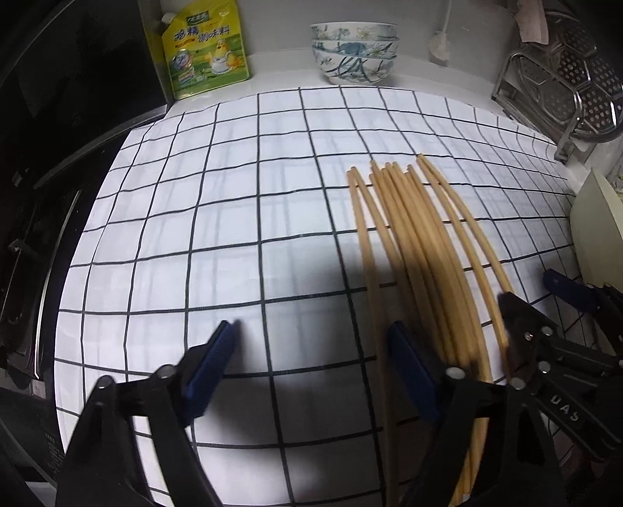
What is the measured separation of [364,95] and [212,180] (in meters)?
0.196

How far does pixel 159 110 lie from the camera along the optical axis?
253 millimetres

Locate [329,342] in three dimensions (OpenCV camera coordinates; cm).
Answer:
(1.0, 4.2, 11.8)

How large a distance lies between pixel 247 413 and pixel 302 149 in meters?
0.195

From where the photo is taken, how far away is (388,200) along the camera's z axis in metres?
0.158

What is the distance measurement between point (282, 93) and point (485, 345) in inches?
11.74

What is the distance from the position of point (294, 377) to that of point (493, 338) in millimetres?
125

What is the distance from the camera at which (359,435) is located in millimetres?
94

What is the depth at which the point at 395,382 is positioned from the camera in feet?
0.351

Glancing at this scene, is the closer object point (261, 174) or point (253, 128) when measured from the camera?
point (261, 174)

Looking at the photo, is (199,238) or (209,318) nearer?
(209,318)

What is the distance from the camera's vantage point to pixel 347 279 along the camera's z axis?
13.5 cm

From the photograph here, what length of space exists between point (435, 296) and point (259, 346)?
103 mm

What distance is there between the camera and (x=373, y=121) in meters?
0.211

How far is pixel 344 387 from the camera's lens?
0.351 feet

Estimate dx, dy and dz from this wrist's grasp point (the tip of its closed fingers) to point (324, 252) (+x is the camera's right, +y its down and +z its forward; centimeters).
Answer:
(0.8, -4.0, 1.2)

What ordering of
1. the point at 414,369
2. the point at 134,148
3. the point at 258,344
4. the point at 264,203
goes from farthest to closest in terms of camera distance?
the point at 134,148 → the point at 264,203 → the point at 258,344 → the point at 414,369

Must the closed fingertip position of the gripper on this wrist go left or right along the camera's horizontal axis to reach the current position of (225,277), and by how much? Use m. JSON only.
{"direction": "left", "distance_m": 0.050}

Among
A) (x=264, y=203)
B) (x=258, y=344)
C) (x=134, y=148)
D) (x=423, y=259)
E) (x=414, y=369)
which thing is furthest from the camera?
(x=134, y=148)

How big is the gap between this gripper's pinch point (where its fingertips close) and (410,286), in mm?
62

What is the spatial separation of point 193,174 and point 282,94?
13.8 cm

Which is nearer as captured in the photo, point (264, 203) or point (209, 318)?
point (209, 318)

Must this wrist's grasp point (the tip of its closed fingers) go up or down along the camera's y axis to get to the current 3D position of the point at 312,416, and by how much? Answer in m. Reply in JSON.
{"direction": "down", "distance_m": 0.041}

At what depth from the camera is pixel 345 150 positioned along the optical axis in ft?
0.616

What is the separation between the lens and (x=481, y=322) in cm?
11.9

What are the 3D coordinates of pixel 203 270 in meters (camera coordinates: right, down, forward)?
(-0.066, 0.005, 0.136)

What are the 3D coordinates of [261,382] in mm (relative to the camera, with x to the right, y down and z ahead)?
(-25, 61, 108)
